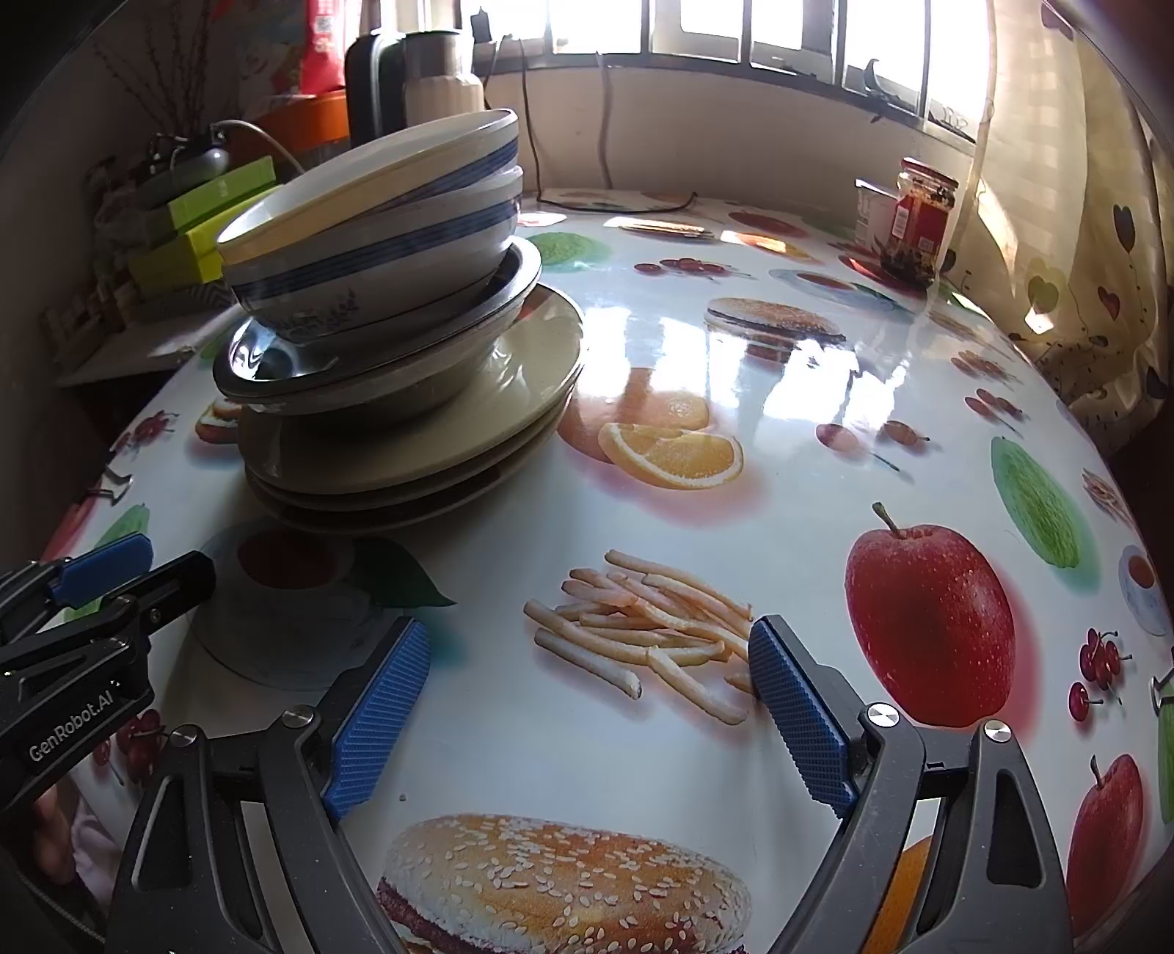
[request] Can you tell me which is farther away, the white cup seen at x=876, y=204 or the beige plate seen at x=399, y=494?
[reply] white cup
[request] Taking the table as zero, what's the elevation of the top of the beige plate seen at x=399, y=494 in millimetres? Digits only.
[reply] 25
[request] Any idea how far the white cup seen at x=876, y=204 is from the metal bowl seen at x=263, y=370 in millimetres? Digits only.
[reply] 569
